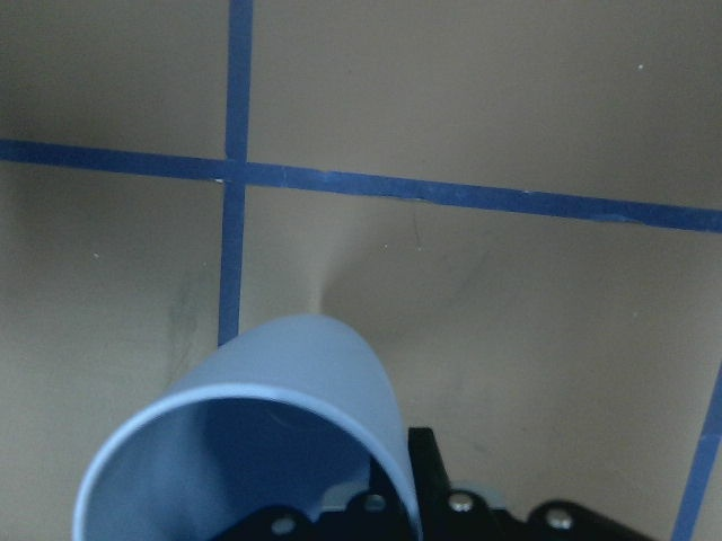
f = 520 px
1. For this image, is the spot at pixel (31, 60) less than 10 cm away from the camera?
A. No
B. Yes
A. No
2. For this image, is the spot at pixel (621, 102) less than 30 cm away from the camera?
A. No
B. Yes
B. Yes
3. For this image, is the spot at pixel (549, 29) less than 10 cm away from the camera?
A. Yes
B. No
B. No
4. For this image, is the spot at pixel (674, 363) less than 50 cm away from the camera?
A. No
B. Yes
B. Yes
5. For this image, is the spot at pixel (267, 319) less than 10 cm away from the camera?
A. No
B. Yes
A. No
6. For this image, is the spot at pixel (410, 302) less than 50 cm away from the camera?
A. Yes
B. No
A. Yes
